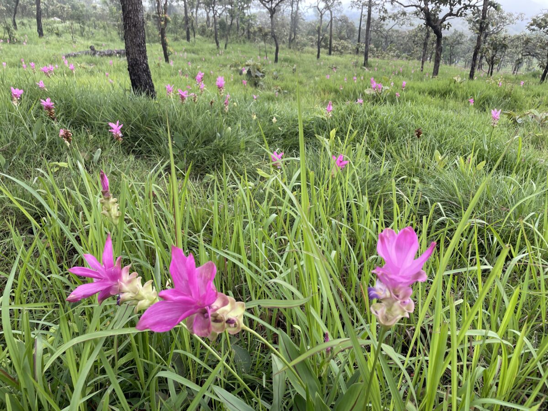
[INFO] the bright pink bloom at 184,297 distance from lens: 43.9 cm
[INFO] required jaw opening for the siam tulip flower at 397,275: 6.2 cm
[INFO] real length of the pink petal at 164,315: 7.1 cm
[INFO] the pink petal at 164,315 - width: 3.6 cm
[INFO] true distance the pink petal at 164,315 to the bright pink bloom at 184,297: 3.4 cm
